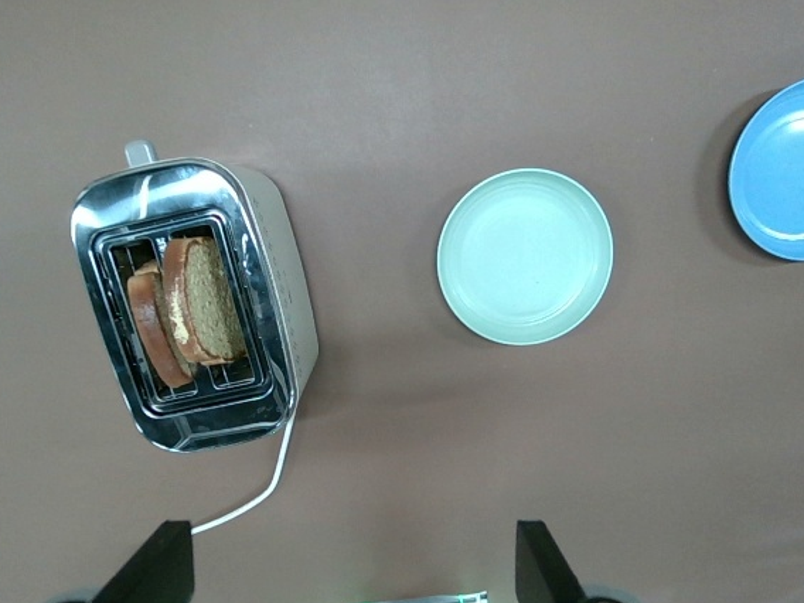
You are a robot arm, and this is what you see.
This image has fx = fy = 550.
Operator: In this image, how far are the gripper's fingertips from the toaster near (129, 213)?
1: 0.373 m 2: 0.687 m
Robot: 1
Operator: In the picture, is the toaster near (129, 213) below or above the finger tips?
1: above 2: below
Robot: 1
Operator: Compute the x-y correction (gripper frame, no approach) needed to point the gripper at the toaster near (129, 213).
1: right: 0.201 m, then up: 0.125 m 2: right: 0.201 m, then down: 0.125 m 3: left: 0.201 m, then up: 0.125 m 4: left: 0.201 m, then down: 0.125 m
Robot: 3
